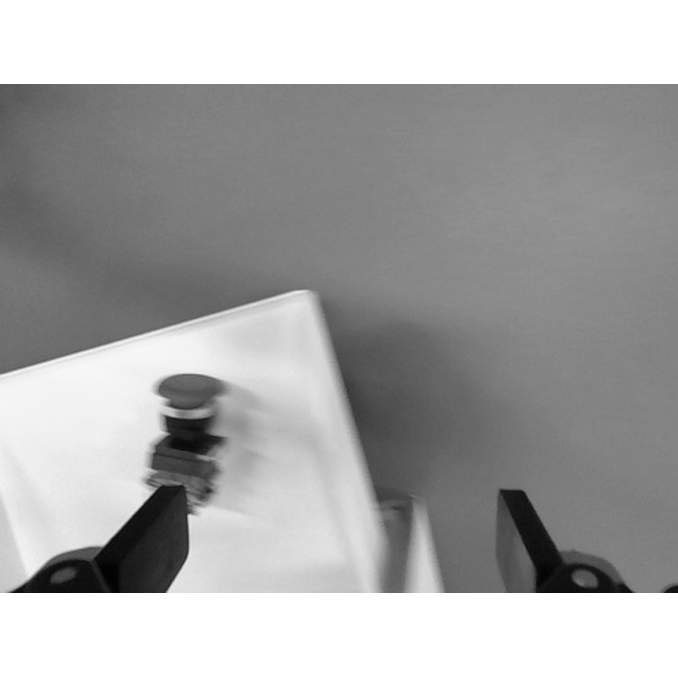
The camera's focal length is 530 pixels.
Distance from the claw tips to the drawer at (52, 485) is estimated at 0.341 meters.
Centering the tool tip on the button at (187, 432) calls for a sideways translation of 0.112 meters left.
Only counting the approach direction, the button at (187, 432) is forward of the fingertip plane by 0.172 meters.
